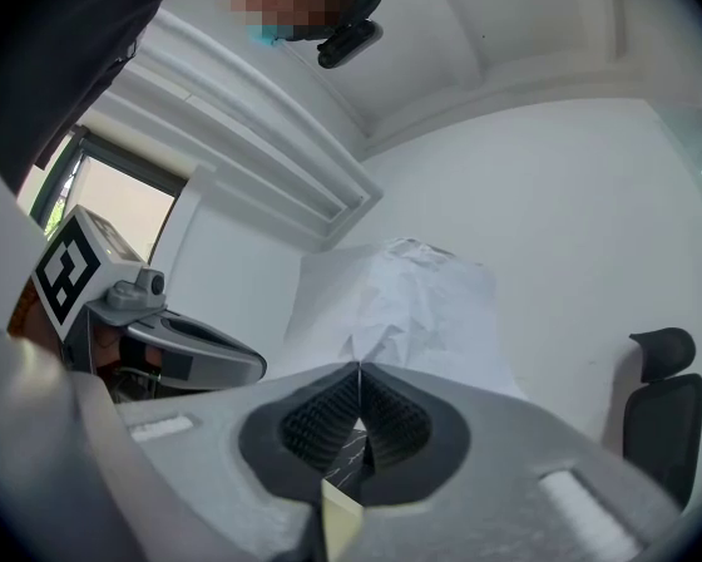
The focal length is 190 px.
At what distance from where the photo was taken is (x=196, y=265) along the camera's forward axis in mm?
896

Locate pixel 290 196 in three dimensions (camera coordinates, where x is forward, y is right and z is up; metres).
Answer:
(1.348, -0.472, 0.649)

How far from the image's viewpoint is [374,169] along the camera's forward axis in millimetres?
1500

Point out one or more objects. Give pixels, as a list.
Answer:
- paper (409, 307)

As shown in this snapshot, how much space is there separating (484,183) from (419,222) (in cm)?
43.4

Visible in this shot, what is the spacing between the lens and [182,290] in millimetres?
836

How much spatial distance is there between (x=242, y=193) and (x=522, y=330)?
1.675 meters

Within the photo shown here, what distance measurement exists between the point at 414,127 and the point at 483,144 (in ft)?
3.224

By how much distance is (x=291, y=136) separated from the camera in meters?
0.907

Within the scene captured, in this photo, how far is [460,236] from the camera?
867 mm

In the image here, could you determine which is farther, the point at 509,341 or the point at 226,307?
the point at 226,307

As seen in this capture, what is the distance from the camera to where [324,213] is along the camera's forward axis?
63.48 inches

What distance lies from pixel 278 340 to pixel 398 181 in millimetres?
1429

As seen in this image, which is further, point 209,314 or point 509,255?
point 209,314

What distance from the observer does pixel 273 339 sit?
1.232 m

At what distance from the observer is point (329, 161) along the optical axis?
1089mm

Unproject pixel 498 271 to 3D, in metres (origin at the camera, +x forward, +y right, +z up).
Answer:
(0.708, 0.647, 0.035)

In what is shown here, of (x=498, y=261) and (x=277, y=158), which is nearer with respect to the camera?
(x=498, y=261)
